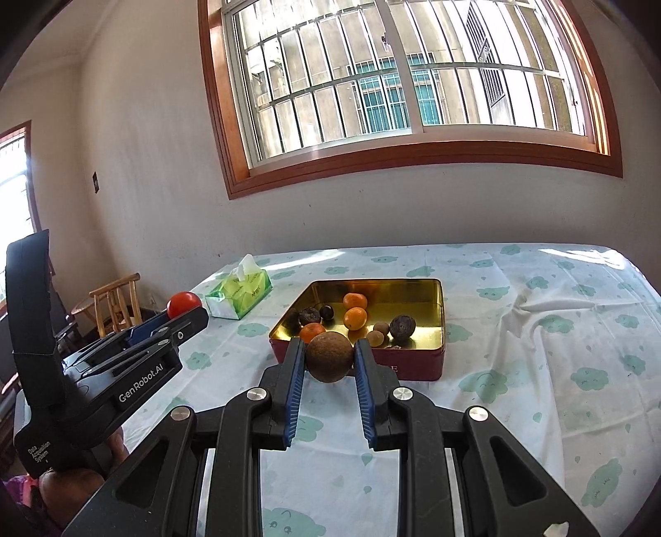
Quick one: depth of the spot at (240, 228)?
The depth of the spot at (240, 228) is 103.7 cm.
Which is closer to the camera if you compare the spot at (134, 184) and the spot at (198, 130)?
Comparing the spot at (134, 184) and the spot at (198, 130), the smaller distance from the camera belongs to the spot at (198, 130).
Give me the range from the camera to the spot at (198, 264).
The spot at (198, 264) sits 126.8 cm from the camera.
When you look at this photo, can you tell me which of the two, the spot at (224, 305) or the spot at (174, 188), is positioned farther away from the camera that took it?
Of the spot at (224, 305) and the spot at (174, 188), the one farther from the camera is the spot at (174, 188).
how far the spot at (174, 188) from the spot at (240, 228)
The direct distance between the spot at (174, 188) and the spot at (240, 228) works out to 50.6 cm.
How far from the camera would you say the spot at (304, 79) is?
In camera coordinates, the spot at (304, 79) has a depth of 83.6 cm.
